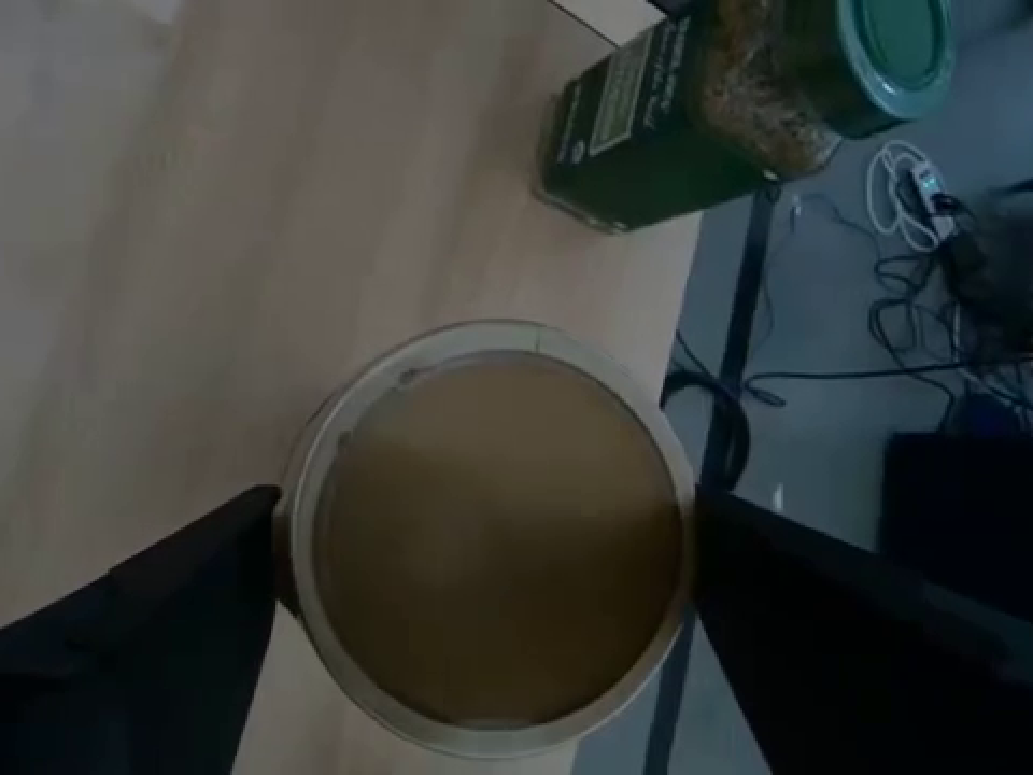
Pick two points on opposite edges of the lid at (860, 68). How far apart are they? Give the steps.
True size: about 3.6 cm
Opposite edges: (790, 68), (952, 68)
Size in pixels = 952 - 790 = 162 px
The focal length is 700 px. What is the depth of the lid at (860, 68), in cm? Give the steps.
Depth = focal length * true size / size in pixels = 700 * 3.6 / 162 = 15.6 cm
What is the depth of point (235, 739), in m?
0.087
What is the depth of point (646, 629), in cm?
9.7
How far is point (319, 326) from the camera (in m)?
0.203
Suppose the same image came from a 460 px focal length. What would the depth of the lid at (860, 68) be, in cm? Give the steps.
Depth = focal length * true size / size in pixels = 460 * 3.6 / 162 = 10.2 cm
